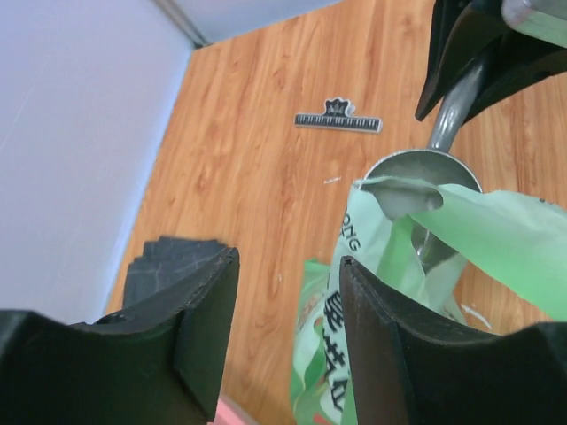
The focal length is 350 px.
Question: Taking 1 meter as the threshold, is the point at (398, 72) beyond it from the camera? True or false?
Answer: false

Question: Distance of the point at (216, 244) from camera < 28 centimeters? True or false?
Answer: false

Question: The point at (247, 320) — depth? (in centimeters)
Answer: The camera is 47.9 centimeters from the point at (247, 320).

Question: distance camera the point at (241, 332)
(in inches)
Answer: It's roughly 18.7 inches from the lens.

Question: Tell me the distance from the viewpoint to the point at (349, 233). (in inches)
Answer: Maybe 8.4 inches.

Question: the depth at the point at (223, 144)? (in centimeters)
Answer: The depth is 64.1 centimeters.

